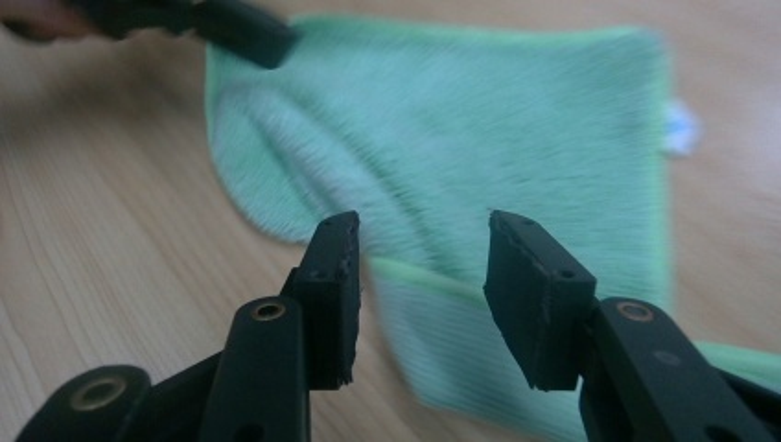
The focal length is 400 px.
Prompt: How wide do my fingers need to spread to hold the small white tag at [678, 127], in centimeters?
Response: Around 1.5 cm

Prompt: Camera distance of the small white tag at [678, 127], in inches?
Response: Around 7.6 in

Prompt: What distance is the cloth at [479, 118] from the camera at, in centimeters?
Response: Around 20.5 cm

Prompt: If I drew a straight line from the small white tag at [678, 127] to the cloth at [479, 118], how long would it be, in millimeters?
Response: Around 96 mm

